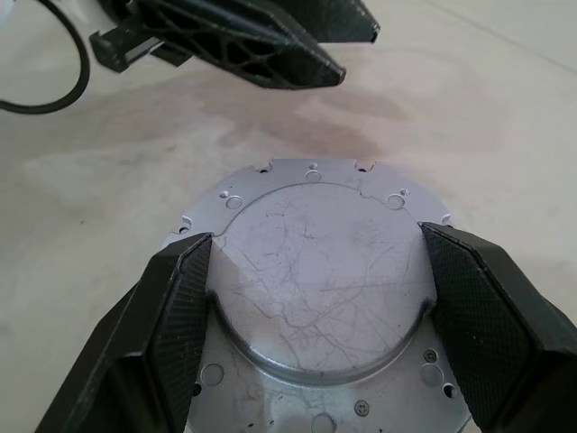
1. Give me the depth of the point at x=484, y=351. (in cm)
6.6 centimeters.
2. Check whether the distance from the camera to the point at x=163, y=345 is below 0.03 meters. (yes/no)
No.
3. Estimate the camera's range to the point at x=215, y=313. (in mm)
92 millimeters.
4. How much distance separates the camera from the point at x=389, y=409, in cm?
7.7 centimeters.
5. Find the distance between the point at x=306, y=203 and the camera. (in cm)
10.7 centimeters.
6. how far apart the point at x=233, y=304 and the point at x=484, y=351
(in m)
0.056 meters.
